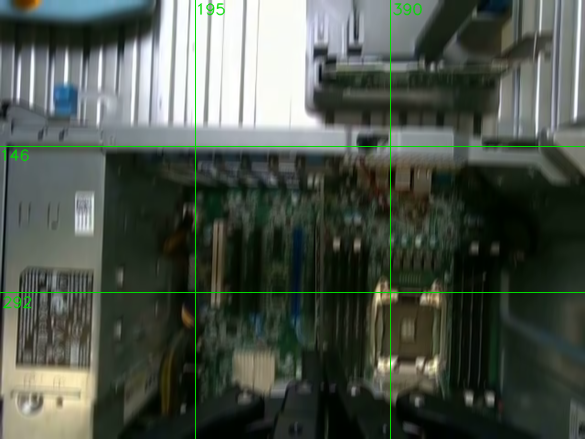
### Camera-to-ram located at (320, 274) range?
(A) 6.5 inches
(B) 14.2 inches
(B)

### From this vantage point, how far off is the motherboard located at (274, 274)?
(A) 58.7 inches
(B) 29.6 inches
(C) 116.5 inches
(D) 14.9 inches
(D)

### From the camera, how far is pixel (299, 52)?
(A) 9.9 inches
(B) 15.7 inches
(B)

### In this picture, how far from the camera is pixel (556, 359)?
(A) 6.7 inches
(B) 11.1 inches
(B)

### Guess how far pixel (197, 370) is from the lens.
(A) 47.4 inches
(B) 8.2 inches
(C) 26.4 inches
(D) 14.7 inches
(D)

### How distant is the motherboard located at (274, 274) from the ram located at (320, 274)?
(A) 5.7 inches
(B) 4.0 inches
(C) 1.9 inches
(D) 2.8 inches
(C)

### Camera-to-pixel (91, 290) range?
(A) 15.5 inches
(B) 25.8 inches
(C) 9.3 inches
(C)

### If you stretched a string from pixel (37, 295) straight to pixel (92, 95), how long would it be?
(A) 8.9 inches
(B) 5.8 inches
(B)

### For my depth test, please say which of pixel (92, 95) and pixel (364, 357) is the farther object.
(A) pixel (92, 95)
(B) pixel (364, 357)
(B)

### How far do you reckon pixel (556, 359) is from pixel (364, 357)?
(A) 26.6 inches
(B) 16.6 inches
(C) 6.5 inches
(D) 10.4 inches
(C)

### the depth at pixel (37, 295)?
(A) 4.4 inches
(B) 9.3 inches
(B)

